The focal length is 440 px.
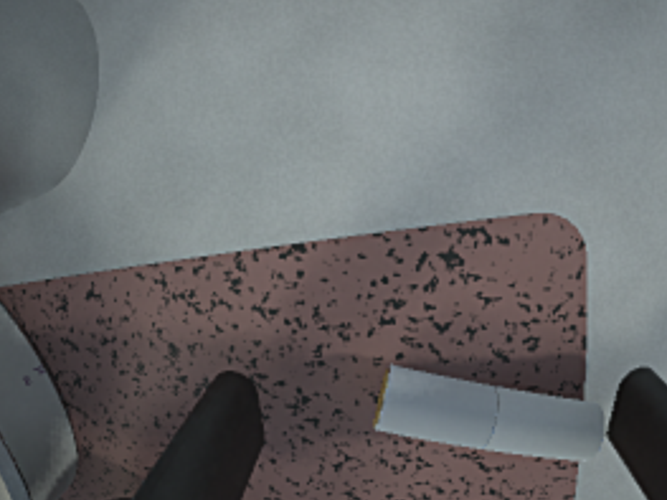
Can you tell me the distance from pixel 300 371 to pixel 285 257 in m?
0.03

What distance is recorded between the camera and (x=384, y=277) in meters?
0.09

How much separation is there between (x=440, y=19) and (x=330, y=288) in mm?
59

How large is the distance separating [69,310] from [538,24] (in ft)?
0.44

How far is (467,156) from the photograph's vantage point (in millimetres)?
82

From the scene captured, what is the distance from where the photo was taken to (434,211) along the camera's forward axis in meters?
0.09

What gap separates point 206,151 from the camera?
0.09 metres

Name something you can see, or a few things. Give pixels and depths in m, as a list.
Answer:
- battery (488, 417): 0.080 m

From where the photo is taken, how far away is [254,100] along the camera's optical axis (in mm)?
86

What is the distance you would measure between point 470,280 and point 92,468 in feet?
0.45

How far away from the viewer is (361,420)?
0.10 metres

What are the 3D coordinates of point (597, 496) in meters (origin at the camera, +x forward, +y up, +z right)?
(0.097, -0.072, 0.072)

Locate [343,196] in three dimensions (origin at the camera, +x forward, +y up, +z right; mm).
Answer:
(88, 11, 2)

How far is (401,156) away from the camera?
8.4 centimetres

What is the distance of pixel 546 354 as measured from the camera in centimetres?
8.8
